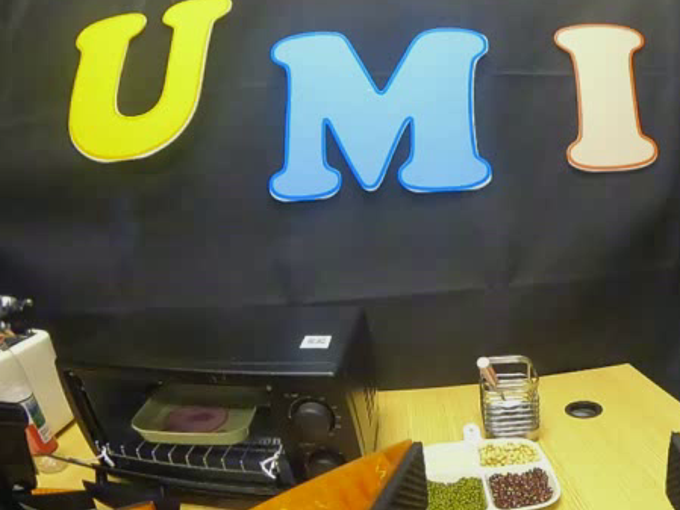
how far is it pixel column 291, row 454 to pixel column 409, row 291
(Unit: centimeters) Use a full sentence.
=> From pixel column 291, row 454 to pixel column 409, row 291 it is 32.9 centimeters.
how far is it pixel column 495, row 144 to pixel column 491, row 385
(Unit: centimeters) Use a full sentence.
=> From pixel column 495, row 144 to pixel column 491, row 385 it is 37.5 centimeters.
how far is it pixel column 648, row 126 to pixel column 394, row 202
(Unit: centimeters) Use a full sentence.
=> From pixel column 648, row 126 to pixel column 394, row 202 it is 41.5 centimeters.
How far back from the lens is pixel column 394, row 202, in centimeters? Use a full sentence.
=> From the viewpoint of this photo, pixel column 394, row 202 is 67.2 centimeters away.
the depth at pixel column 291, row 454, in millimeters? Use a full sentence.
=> In this image, the depth of pixel column 291, row 454 is roughly 443 millimeters.
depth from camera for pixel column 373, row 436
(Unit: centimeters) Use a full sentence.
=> Measured from the camera, pixel column 373, row 436 is 53.5 centimeters away.
